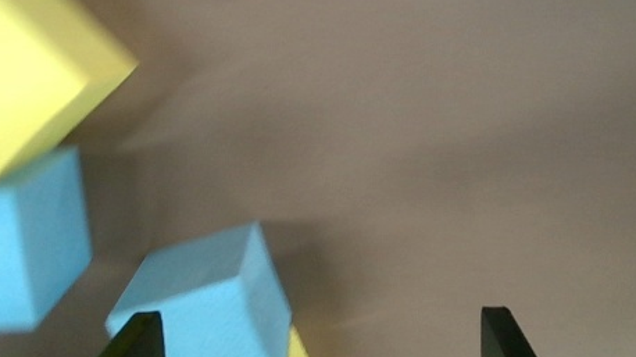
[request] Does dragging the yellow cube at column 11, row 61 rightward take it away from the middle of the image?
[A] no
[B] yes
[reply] [A]
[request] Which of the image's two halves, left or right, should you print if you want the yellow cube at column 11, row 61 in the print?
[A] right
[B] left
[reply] [B]
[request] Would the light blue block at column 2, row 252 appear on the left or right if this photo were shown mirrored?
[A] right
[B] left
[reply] [A]
